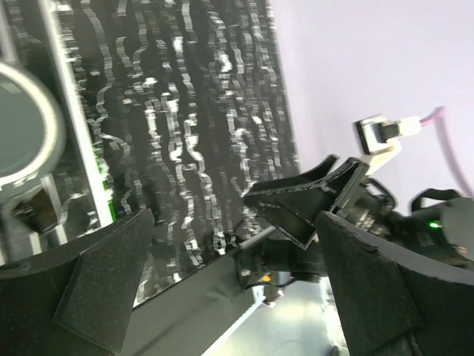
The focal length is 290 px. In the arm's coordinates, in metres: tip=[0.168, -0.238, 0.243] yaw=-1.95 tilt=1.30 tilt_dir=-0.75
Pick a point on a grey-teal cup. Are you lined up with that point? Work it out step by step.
Grey-teal cup: at (15, 133)
Spot straight below the gripper: (45, 231)
Error right in the image ≈ -0.074 m
Error up in the image ≈ 0.045 m
Image right, in the arm's axes = (cos(yaw), sin(yaw)) = (cos(-1.95), sin(-1.95)) = (-0.370, -0.929)
Image up, in the arm's axes = (-sin(yaw), cos(yaw)) = (0.929, -0.370)
Move = error right × image right + error up × image up = -0.074 × (-0.370, -0.929) + 0.045 × (0.929, -0.370) = (0.069, 0.052) m
New position = tip + move = (0.168, -0.238) + (0.069, 0.052) = (0.237, -0.186) m
Length of the move = √(0.069² + 0.052²) = 0.086 m
Lined up (within 0.02 m)? 0.086 ≥ 0.02, so no
